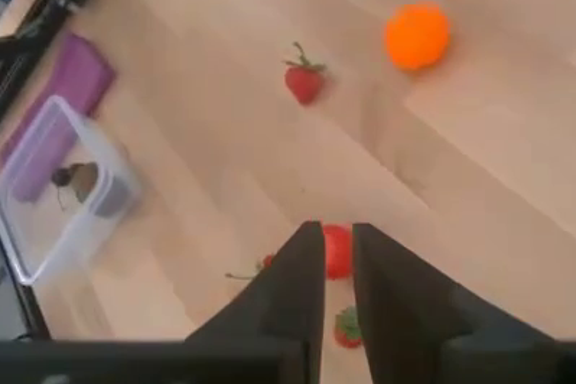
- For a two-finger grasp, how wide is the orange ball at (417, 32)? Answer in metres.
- 0.051 meters
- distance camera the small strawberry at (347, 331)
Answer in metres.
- 0.355 meters
